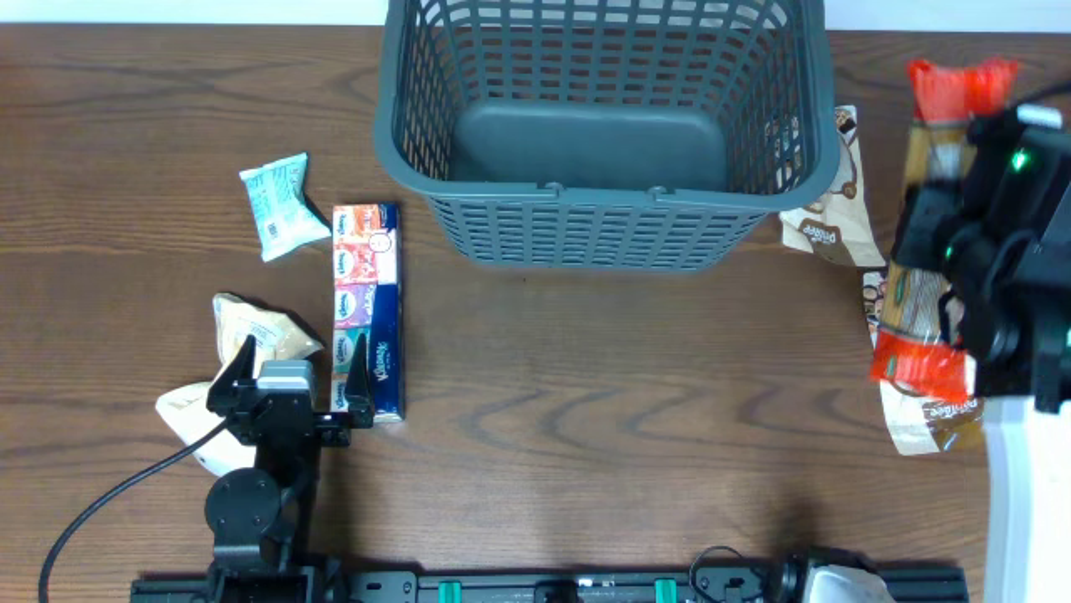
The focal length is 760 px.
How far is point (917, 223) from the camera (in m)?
0.575
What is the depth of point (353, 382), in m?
0.708
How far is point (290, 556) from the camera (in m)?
0.658
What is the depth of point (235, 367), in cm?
70.2
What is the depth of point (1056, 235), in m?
0.439
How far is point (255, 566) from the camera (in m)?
0.588
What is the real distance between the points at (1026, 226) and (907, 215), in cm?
11.7
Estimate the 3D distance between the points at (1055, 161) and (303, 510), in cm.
60.8
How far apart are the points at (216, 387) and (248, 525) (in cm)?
15.6
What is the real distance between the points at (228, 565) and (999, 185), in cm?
59.7
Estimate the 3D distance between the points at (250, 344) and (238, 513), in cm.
19.5
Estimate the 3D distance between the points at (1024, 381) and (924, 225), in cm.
19.4
